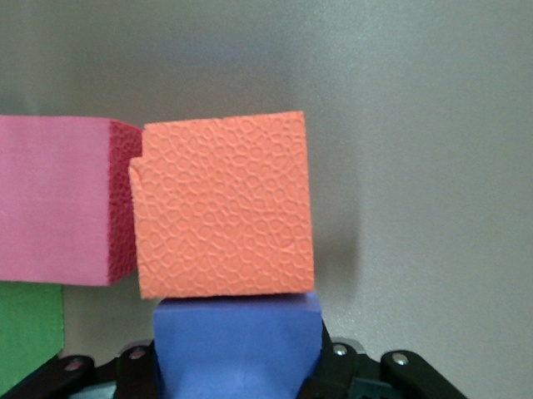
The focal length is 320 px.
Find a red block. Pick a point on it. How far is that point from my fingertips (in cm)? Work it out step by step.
Where the fingertips would meet: at (247, 318), depth ~ 16.4 cm
Red block: at (59, 199), depth ~ 11.1 cm
Ahead = object depth - fingertip depth = 11.1 - 16.4 = -5.3 cm
Right of the fingertips ~ -6.2 cm
Down from the fingertips ~ -6.0 cm
Straight-line distance = sqrt(ahead**2 + right**2 + down**2) = sqrt((-5.3)**2 + (-6.2)**2 + (-6.0)**2) = 10.1 cm
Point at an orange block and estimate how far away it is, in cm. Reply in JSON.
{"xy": [222, 215], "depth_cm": 10.4}
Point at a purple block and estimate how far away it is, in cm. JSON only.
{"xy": [236, 344], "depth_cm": 10.6}
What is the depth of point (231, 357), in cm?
10.6
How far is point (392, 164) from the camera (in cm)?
16.1
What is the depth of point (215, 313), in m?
0.105
